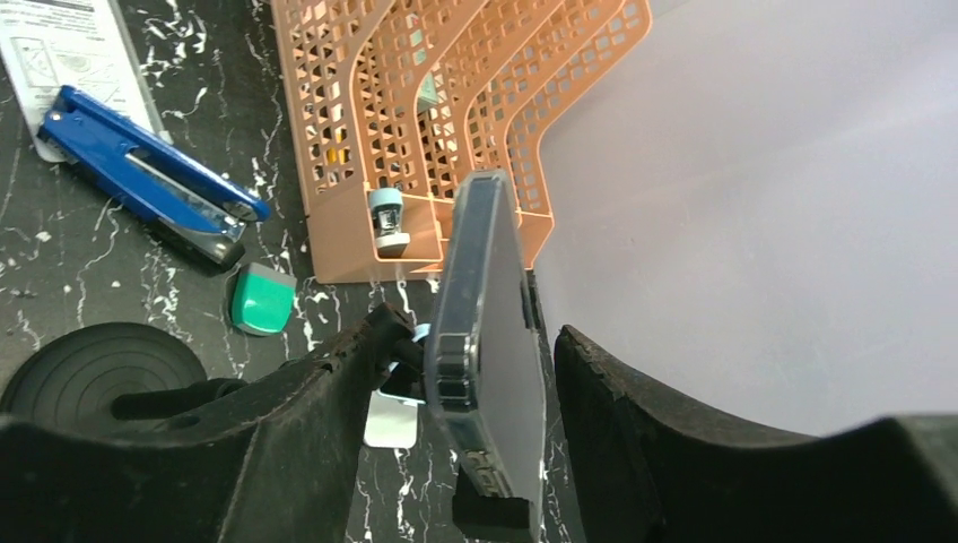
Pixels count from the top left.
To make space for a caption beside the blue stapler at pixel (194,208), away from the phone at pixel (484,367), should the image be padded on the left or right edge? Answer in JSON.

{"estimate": "left"}

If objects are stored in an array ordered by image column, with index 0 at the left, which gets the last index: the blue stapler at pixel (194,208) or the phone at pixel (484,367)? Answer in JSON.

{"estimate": "the phone"}

